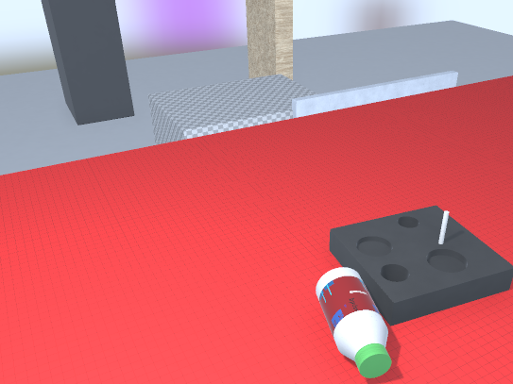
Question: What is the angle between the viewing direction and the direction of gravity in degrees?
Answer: 61

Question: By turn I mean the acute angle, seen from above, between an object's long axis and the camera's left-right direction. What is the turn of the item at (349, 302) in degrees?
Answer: 81

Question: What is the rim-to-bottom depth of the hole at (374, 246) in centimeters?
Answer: 0.7

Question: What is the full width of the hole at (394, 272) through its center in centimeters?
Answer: 3.2

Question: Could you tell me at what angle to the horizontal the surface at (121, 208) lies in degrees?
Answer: 0

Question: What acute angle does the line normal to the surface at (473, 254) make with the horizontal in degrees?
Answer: 90

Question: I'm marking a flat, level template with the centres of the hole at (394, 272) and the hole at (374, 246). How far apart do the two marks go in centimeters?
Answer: 5.3

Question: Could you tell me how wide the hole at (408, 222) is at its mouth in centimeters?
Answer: 2.7

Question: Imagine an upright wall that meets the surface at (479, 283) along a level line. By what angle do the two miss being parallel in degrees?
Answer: 1

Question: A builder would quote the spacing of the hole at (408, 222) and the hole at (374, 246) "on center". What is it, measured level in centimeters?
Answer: 7.3

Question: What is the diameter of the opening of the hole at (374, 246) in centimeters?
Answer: 4.2

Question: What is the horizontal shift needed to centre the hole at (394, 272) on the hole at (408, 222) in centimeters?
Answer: 10.9

